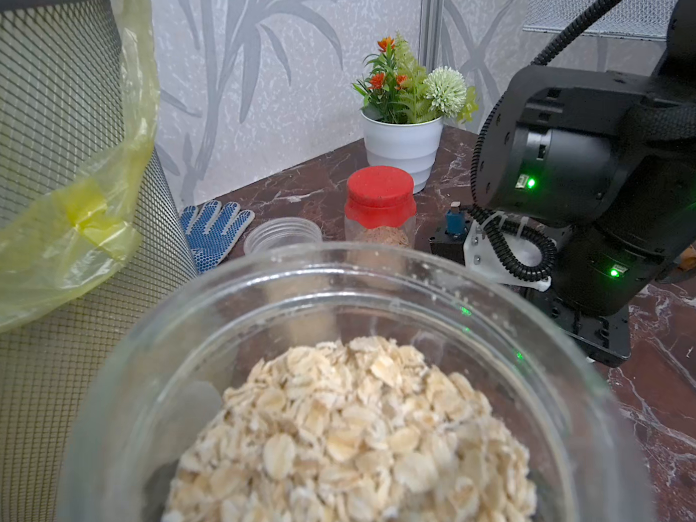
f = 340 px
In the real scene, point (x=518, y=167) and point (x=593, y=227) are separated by 7.6 cm, point to point.
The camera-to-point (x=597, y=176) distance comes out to 16.1 cm.
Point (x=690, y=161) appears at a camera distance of 14.8 cm.
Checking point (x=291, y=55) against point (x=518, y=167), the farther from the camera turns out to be point (x=291, y=55).
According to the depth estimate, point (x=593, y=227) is 19.8 cm from the camera.
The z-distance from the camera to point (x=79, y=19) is 14.7 cm.
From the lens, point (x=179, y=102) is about 53.8 cm away.
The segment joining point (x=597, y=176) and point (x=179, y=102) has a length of 56.9 cm.
